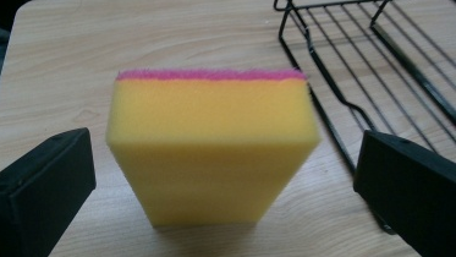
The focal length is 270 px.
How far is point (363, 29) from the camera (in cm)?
28.4
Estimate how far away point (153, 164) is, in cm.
9.5
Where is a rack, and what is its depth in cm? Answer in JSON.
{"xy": [390, 55], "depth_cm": 26.3}
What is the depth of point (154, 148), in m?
0.086
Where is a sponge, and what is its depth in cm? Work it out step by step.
Location: (213, 136)
Edges: (110, 148), (313, 148)
Size in pixels = 313 − 110 = 203 px
True size ≈ 6.7 cm
Depth = focal length × true size / size in pixels = 270 × 6.7 / 203 = 8.9 cm
